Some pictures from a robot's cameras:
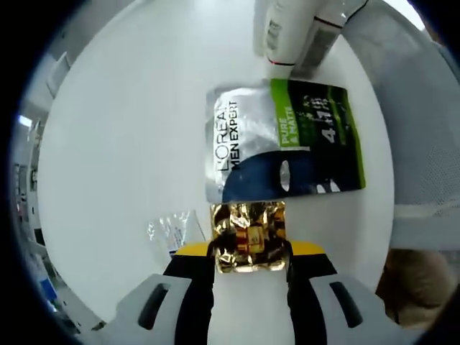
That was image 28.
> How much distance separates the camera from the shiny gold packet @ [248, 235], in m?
0.122 meters
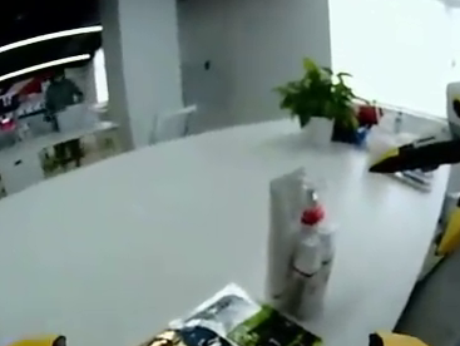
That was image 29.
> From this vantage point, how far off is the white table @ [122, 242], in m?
0.483 meters
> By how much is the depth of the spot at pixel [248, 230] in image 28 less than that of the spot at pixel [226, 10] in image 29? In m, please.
2.607 meters
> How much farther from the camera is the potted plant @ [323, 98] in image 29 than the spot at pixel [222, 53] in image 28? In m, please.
0.918 meters
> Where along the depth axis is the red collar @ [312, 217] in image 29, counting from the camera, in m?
0.303 meters
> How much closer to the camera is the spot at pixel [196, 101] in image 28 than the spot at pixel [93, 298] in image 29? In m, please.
0.201 meters
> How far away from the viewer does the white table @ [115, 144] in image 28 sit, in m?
0.132 meters
